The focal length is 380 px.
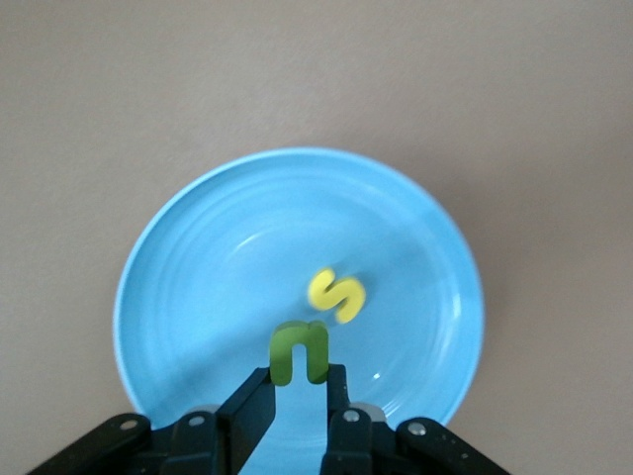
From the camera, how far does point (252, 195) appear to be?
204 mm

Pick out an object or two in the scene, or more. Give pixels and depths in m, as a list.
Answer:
- dark green letter (282, 354): 0.149 m
- blue plate (198, 257): 0.210 m

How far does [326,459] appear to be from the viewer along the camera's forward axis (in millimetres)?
91

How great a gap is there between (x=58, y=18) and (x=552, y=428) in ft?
1.248

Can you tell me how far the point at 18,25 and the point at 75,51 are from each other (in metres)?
0.028

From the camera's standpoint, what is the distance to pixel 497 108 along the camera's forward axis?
0.219 meters

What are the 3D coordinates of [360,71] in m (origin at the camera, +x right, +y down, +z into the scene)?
(0.023, -0.094, 0.210)

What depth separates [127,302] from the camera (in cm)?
19.8

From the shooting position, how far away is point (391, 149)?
21.8 cm

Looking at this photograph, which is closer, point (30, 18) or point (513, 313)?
point (30, 18)

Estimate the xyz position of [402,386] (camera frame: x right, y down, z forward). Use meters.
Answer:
(0.049, 0.086, 0.228)

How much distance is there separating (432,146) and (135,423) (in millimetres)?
193

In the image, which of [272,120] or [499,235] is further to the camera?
[499,235]

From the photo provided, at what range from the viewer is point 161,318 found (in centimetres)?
21.1

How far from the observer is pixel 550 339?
24.4cm

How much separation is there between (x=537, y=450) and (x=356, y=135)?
0.241 m

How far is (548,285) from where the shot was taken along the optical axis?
0.238 metres

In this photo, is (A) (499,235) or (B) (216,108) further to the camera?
(A) (499,235)
